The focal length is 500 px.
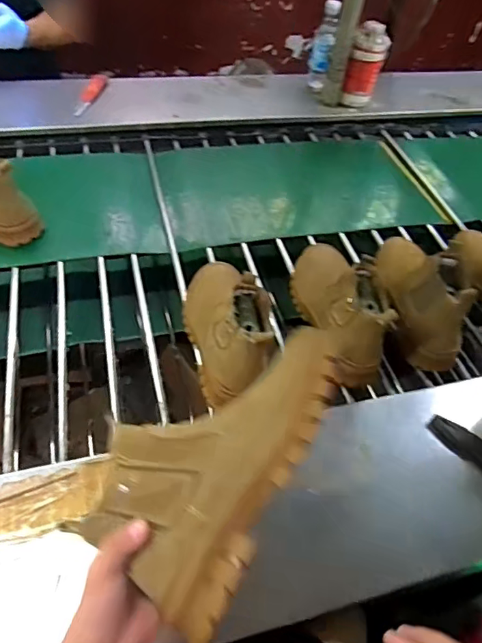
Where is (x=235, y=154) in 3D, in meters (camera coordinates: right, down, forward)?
(-0.013, -0.429, 1.285)

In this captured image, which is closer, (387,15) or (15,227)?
(15,227)

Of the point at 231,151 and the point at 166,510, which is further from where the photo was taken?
the point at 231,151

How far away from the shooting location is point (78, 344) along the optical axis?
1.222 m

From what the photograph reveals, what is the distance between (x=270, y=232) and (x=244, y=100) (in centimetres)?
49.3

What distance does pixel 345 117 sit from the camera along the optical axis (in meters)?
1.430

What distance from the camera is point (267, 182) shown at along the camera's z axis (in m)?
1.255

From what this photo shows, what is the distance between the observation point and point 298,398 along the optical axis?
16.34 inches

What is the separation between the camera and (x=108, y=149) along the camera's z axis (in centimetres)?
124.6

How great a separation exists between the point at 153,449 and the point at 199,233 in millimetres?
672

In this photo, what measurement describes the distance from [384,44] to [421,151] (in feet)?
0.981

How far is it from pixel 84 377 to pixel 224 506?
914 millimetres

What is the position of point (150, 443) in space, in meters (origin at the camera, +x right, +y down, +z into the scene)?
(-0.078, 0.105, 0.432)

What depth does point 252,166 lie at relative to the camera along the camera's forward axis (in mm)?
1273

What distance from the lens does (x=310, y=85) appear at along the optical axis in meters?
1.474

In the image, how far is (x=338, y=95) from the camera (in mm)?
1412

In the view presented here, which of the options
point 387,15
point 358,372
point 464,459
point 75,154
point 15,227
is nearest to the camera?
point 464,459

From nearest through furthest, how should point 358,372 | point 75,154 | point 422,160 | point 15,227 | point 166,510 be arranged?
1. point 166,510
2. point 358,372
3. point 15,227
4. point 75,154
5. point 422,160

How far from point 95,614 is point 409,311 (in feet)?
2.074

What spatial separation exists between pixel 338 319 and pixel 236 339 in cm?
19.4

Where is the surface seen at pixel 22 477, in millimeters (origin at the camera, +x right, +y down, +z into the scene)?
(-269, 192, 615)

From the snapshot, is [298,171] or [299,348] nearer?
[299,348]

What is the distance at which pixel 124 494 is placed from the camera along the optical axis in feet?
1.364
